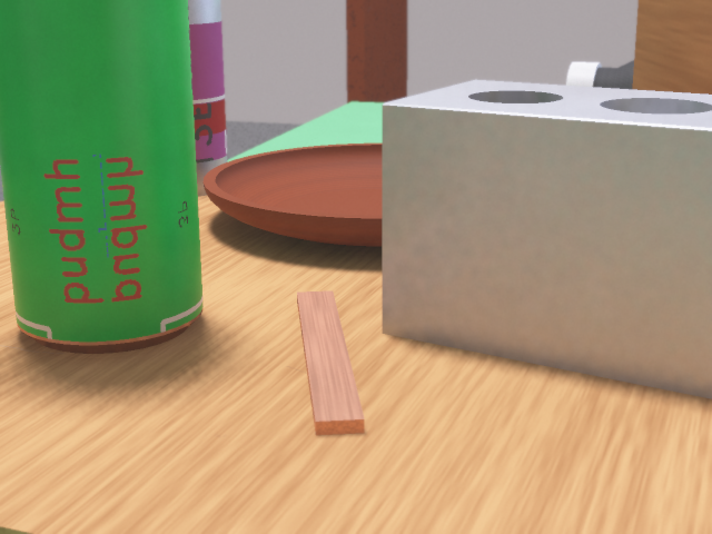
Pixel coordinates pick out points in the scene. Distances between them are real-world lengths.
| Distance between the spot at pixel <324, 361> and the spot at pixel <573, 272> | 6.7 centimetres |
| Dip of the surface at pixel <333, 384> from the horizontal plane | 0 degrees |
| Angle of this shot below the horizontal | 17 degrees |
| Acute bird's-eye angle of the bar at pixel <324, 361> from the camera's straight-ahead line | 5 degrees |
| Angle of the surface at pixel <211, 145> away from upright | 0 degrees |
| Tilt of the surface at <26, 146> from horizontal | 90 degrees |
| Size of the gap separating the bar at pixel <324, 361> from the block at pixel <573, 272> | 1.2 centimetres |
